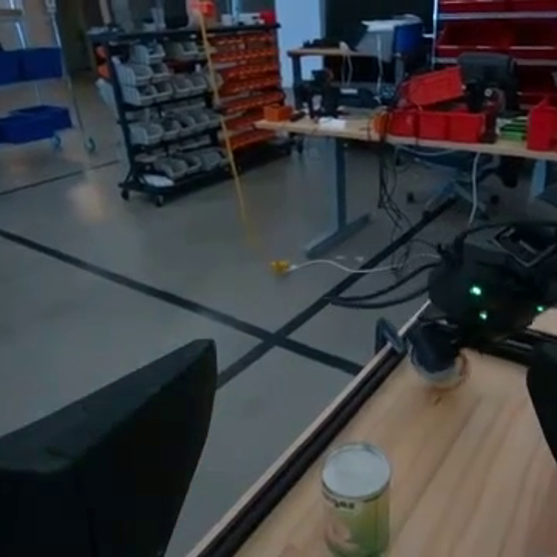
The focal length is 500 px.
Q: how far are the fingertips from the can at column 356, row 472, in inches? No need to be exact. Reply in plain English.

My estimate: 15 inches.

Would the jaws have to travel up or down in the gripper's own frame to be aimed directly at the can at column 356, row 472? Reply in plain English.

The gripper should go down.

